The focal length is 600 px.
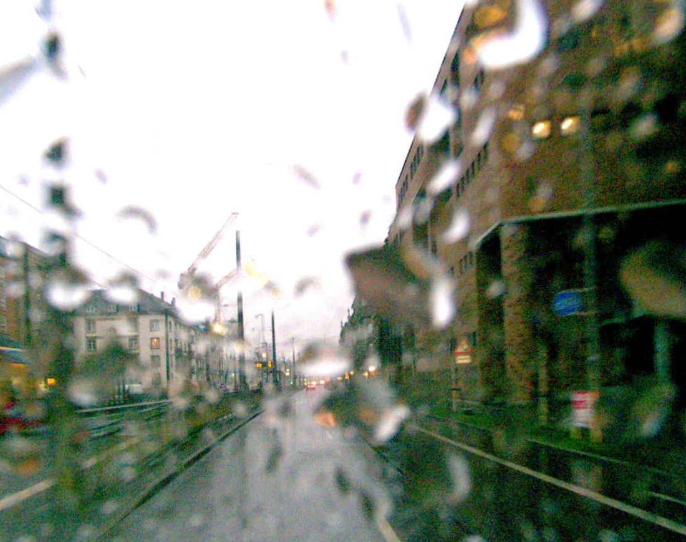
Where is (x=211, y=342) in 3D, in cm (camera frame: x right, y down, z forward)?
(-439, 230, 1933)

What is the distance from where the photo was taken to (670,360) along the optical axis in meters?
25.8

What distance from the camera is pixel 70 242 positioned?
7.52 meters

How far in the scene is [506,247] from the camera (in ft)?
97.0

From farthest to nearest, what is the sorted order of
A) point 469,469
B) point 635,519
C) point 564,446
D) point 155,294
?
point 469,469
point 155,294
point 564,446
point 635,519

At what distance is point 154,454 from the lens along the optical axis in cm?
1057

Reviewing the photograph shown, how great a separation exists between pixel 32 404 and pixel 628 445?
17.9 m

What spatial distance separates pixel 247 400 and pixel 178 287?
1187 cm

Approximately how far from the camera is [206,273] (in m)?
19.6

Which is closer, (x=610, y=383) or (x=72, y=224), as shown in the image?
(x=72, y=224)

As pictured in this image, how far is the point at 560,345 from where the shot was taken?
31.6 meters

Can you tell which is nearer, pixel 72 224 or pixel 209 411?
pixel 72 224

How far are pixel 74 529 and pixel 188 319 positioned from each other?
532 inches

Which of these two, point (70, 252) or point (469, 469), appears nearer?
point (70, 252)

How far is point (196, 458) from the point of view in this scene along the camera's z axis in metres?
11.8

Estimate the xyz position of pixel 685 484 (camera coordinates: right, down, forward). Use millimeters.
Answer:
(5150, 3252, 9416)

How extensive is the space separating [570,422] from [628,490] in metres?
17.8

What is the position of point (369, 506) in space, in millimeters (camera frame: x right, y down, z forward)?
(307, 2944, 7387)

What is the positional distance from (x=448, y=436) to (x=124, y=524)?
2095cm

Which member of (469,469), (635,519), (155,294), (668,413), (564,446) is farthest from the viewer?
(469,469)

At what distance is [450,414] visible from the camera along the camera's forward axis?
2621 centimetres

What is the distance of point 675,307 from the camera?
25.6 metres

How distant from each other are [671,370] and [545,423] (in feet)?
36.7
